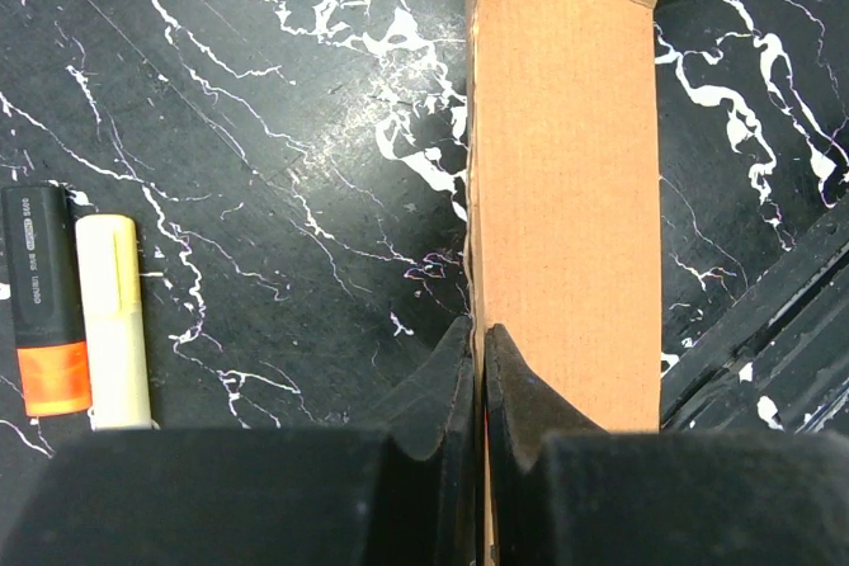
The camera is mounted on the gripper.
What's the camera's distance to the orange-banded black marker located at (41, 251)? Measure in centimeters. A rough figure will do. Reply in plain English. In this image, the depth of the orange-banded black marker located at (41, 251) is roughly 25 centimeters.
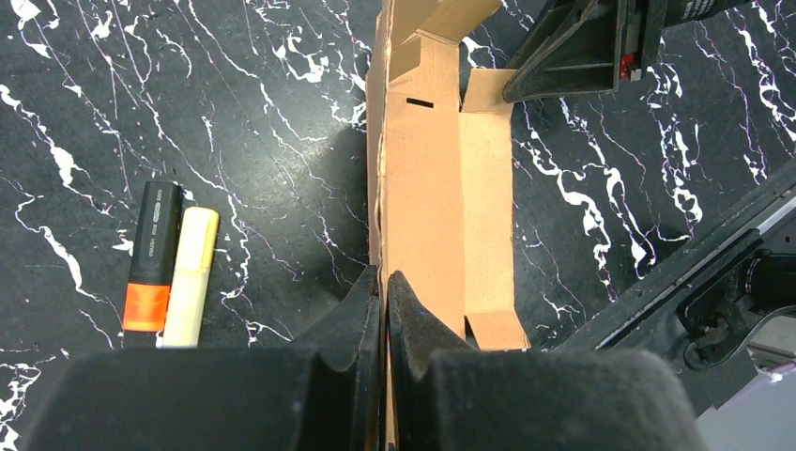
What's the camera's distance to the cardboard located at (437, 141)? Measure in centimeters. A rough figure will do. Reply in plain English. In this image, the depth of the cardboard located at (437, 141) is roughly 32 centimeters.
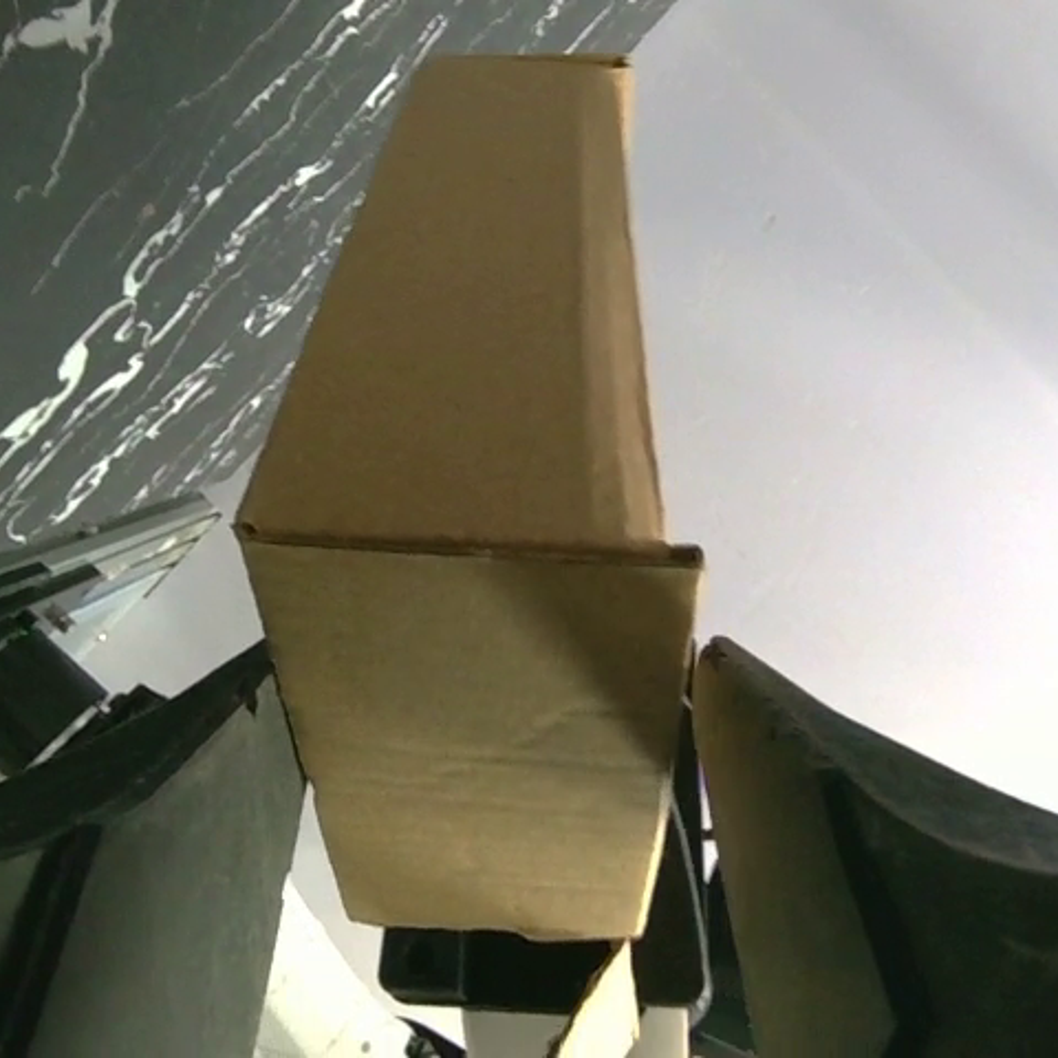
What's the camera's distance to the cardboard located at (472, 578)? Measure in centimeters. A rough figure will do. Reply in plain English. In this image, the depth of the cardboard located at (472, 578) is roughly 10 centimeters.
